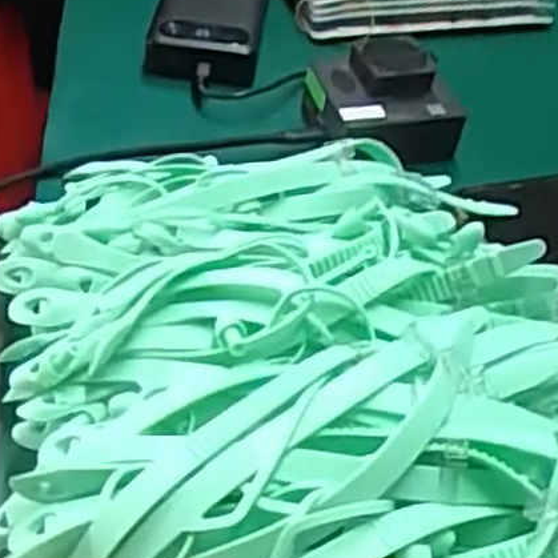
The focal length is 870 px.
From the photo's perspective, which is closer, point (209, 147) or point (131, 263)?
point (131, 263)

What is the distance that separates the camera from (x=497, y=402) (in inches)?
12.82

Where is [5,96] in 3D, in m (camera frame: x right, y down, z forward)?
(-0.458, -0.306, 1.419)

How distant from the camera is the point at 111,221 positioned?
0.40 meters

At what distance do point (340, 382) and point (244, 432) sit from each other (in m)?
0.04

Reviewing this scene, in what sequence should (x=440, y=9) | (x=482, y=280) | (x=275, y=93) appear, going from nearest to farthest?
(x=482, y=280)
(x=275, y=93)
(x=440, y=9)

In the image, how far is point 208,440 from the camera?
29.7 cm

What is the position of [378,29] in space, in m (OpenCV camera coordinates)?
(0.067, -0.169, 0.603)

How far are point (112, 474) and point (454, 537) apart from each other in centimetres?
11.7

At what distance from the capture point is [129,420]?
0.31 metres

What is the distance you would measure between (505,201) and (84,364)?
262 millimetres

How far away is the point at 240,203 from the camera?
405mm

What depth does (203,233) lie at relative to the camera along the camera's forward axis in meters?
0.39

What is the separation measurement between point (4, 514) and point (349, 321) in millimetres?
151

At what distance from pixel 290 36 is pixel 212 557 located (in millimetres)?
400

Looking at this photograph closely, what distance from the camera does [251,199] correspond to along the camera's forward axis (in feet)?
1.34

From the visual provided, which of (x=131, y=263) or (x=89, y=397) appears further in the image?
(x=131, y=263)

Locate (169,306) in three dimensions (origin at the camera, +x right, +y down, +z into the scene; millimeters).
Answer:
(-45, 11, 350)

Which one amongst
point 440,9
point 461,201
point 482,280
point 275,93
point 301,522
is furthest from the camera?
point 440,9

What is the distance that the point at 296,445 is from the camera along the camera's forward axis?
0.980 ft

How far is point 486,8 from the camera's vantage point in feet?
2.06

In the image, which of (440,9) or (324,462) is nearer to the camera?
(324,462)

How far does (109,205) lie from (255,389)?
156 millimetres
